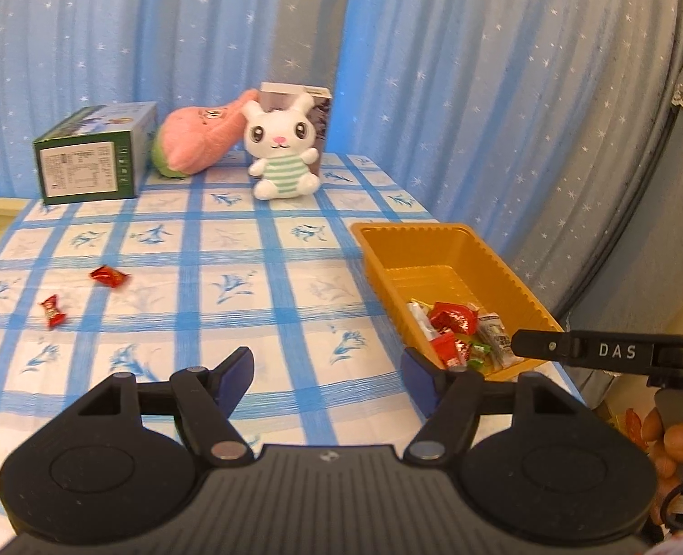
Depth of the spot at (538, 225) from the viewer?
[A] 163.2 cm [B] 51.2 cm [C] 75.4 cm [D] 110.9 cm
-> D
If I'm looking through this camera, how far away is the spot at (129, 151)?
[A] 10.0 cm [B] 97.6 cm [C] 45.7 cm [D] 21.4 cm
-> C
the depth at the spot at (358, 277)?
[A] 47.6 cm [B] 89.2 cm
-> A
